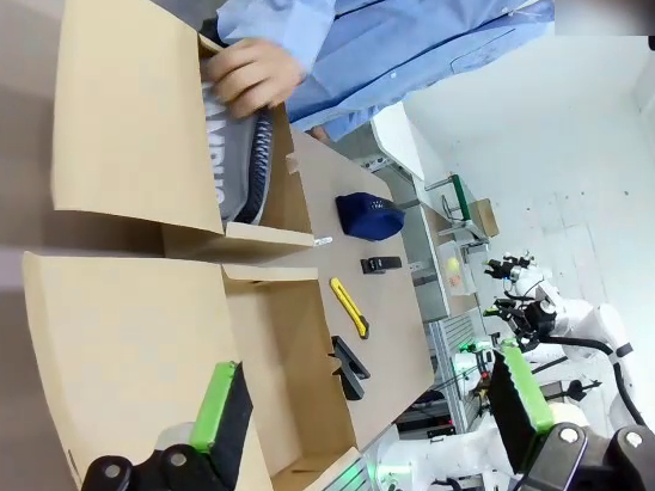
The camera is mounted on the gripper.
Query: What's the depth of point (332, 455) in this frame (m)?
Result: Somewhere near 0.508 m.
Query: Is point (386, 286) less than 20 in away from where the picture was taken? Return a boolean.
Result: False
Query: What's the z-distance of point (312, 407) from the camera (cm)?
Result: Point (312, 407) sits about 54.4 cm away.
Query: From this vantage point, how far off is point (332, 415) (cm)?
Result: Point (332, 415) sits about 53.1 cm away.
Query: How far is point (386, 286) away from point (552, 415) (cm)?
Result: roughly 92.6 cm
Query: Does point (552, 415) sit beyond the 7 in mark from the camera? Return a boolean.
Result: False
